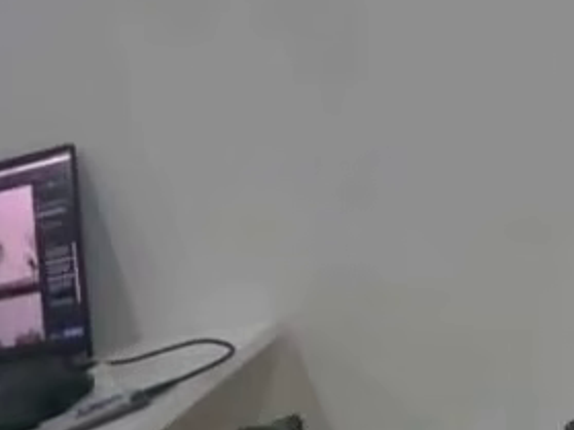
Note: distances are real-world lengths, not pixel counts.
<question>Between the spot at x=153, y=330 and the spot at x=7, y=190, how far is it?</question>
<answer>24.9 cm</answer>
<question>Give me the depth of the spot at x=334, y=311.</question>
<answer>77.2 cm</answer>
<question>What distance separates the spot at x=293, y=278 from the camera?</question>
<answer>79.1 cm</answer>
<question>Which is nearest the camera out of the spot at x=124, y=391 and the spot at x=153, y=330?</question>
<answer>the spot at x=124, y=391</answer>
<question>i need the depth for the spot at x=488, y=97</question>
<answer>69.5 cm</answer>
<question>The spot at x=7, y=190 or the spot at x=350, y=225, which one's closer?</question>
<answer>the spot at x=350, y=225</answer>
